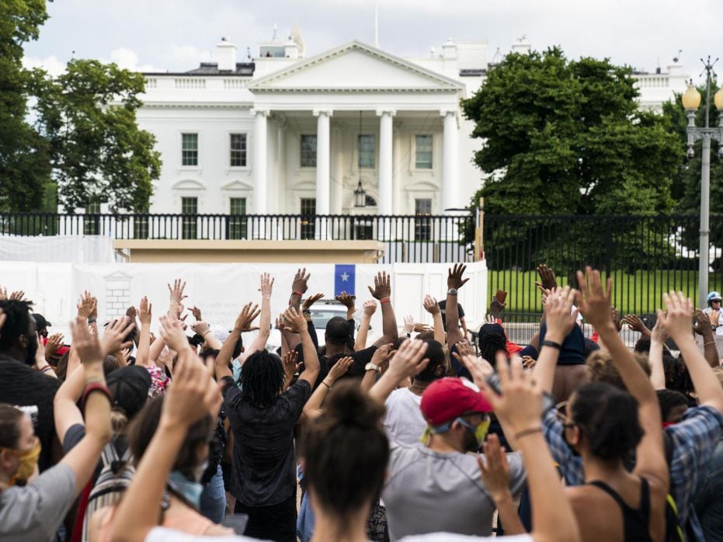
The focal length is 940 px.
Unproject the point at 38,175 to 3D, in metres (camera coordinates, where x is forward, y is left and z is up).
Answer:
(40.20, 13.84, 4.08)

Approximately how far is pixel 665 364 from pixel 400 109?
54786mm

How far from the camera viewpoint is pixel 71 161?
139 feet

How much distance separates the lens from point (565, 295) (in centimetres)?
422

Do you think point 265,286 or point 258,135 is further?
point 258,135

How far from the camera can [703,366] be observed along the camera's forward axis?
12.5 feet

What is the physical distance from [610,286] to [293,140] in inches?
2519

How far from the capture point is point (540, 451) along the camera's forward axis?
2.64 m

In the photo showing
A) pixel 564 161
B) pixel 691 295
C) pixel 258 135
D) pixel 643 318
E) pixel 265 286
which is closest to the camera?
pixel 265 286

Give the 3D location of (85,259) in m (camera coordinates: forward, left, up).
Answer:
(20.18, 5.94, 0.24)

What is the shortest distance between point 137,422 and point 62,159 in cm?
4214

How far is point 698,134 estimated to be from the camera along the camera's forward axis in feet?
62.4

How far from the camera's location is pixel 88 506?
3.44m

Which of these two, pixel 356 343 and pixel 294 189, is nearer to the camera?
pixel 356 343

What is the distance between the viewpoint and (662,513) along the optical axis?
127 inches

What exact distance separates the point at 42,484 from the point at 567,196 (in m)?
40.1

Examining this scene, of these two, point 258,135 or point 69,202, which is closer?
point 69,202

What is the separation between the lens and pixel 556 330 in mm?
3696

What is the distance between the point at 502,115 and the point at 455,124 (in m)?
17.7

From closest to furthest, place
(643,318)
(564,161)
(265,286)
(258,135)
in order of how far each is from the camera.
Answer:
(265,286)
(643,318)
(564,161)
(258,135)

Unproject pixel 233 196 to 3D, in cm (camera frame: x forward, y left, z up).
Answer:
(6835, 930, 544)

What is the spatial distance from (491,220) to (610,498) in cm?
1835

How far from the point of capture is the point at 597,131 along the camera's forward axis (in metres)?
41.3
